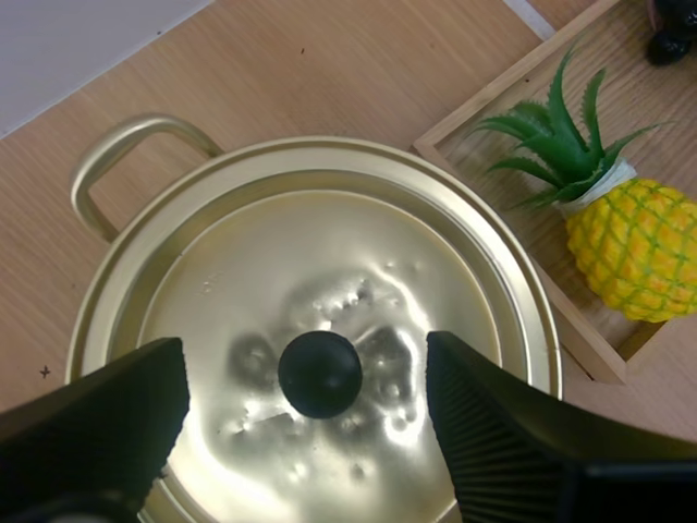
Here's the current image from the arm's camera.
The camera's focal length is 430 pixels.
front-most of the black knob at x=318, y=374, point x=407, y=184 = The black knob at x=318, y=374.
